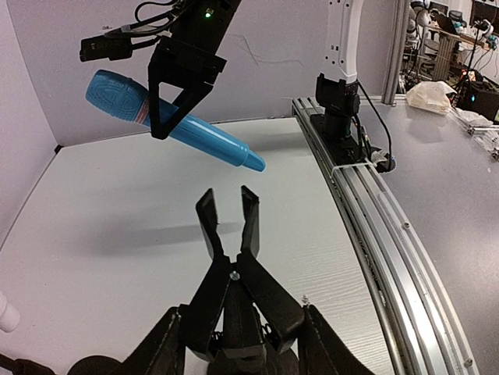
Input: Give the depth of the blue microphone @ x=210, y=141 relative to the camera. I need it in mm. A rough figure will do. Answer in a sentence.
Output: The depth is 295 mm.
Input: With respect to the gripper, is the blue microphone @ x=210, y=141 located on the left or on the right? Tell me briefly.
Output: Should be left.
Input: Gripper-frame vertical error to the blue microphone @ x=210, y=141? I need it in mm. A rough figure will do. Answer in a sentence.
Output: Jog 4 mm up.
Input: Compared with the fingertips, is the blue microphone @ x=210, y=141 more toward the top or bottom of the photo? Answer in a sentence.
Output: The blue microphone @ x=210, y=141 is closer to the top edge than the fingertips.
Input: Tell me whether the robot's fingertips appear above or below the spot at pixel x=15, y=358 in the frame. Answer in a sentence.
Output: In the frame, the robot's fingertips are above the spot at pixel x=15, y=358.
